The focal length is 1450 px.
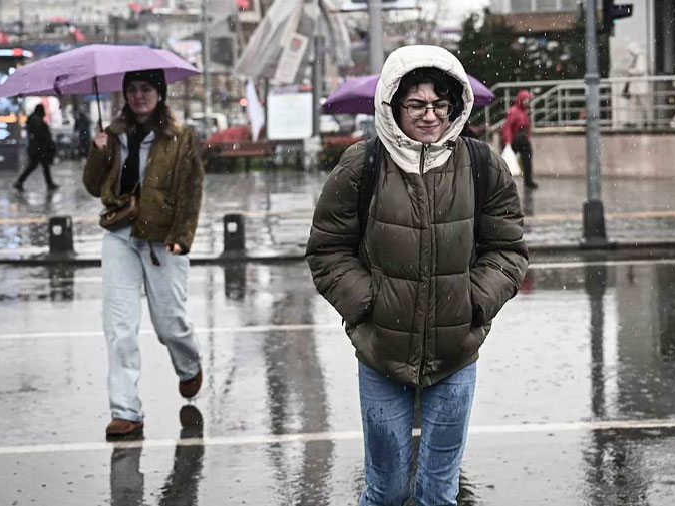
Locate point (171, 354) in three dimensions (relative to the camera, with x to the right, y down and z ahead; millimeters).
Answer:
(-924, 562, 8089)

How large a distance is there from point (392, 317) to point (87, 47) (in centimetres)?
434

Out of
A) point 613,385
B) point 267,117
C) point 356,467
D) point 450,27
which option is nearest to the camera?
point 356,467

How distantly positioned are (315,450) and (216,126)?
43776 millimetres

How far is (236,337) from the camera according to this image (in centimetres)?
1048

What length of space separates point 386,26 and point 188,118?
12.4 m

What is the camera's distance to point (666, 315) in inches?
436

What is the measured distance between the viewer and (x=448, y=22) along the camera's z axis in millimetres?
73719

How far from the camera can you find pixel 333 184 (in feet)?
15.1

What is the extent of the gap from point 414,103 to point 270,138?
31.2m

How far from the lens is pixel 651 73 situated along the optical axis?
3103 cm

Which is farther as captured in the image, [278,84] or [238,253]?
[278,84]

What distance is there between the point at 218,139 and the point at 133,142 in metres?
30.4

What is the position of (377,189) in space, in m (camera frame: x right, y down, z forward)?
(0.13, -0.20, 4.55)

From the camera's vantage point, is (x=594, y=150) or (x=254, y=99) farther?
(x=254, y=99)

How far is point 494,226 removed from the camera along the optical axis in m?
4.71

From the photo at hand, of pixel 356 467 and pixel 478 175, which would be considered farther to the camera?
pixel 356 467

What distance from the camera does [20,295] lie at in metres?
13.0

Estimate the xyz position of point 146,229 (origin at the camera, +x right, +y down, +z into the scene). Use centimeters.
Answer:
(-98, -12, 749)

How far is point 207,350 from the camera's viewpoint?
996 centimetres

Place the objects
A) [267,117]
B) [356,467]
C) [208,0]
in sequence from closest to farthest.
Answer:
[356,467]
[267,117]
[208,0]

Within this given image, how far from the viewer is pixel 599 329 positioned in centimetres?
1047

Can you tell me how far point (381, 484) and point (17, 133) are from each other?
111ft
